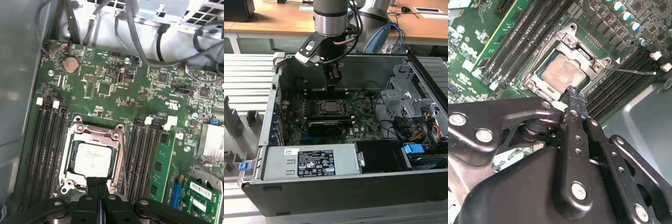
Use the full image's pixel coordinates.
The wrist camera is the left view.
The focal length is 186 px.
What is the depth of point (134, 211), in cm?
10.6
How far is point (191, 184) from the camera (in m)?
0.211
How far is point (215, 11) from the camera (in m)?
0.222
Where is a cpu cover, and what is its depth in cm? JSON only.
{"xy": [97, 135], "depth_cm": 23.5}
